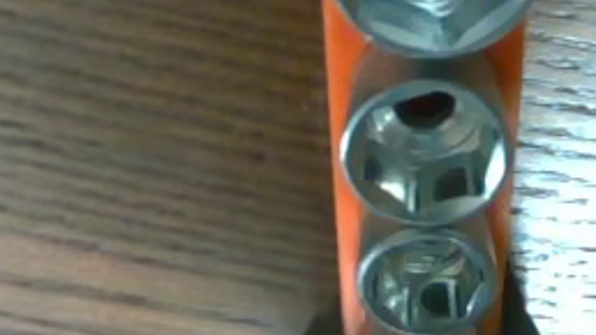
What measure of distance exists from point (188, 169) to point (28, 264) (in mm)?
26

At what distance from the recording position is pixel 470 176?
70 millimetres

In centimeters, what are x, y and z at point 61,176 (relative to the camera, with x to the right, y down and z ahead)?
(-2.7, 0.1, 9.3)

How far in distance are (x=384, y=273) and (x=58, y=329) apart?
1.98 inches

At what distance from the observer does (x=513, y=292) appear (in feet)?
0.299

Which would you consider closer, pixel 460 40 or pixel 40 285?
pixel 460 40

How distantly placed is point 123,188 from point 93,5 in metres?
0.023

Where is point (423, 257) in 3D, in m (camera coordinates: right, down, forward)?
(0.013, 0.009, 0.076)

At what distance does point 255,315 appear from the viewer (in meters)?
0.101

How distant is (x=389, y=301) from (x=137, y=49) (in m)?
0.038

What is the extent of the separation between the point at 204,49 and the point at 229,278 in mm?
31

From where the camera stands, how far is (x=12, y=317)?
0.349 feet

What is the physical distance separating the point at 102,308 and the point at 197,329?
0.012 meters

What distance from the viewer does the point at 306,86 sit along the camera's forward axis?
0.270ft

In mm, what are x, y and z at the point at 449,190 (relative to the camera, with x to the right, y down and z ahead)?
(14, 2, 71)

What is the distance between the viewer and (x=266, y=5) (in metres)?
0.078

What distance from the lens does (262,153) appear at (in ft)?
0.288

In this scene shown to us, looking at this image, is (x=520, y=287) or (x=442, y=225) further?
(x=520, y=287)

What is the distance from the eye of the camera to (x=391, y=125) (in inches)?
2.76

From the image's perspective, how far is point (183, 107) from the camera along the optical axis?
8.6cm

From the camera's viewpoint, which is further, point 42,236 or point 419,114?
point 42,236
